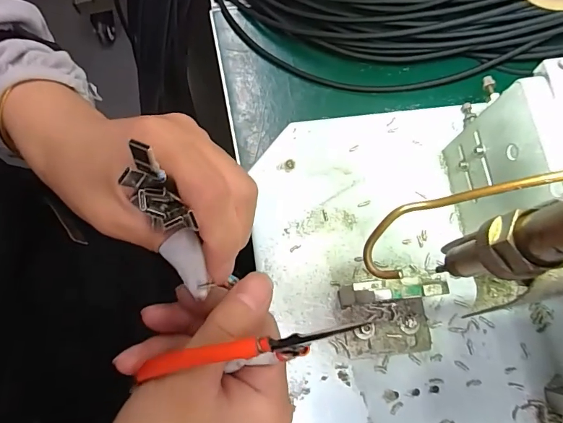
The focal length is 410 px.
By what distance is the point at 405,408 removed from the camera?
0.772 ft

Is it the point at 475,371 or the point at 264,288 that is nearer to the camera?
the point at 264,288

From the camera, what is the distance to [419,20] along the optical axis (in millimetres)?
288

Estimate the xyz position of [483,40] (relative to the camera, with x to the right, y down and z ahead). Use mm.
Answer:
(137, -116, 284)

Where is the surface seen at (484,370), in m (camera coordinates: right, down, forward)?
(0.119, 0.094, 0.244)

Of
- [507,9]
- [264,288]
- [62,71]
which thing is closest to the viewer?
[264,288]

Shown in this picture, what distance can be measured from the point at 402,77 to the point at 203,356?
24.9 cm

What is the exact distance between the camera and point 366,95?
0.30 meters

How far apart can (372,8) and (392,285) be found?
19.9cm

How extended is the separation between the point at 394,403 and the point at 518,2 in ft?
0.85

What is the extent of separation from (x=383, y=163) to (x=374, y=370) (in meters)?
0.13

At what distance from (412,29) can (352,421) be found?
0.855ft

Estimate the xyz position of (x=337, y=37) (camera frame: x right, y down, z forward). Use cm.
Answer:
(4.0, -12.7, 29.9)

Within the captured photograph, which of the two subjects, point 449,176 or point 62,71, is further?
point 449,176

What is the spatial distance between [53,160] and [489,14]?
0.28 metres

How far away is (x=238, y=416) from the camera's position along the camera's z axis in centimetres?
16.0

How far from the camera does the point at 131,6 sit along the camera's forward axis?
0.35m

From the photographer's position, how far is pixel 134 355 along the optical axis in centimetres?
18.1

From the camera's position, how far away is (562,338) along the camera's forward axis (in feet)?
0.83

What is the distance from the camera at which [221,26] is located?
12.24 inches

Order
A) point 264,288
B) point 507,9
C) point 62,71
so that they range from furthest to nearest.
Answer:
1. point 507,9
2. point 62,71
3. point 264,288

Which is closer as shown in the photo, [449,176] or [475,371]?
[475,371]

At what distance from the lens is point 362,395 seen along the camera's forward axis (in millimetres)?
235
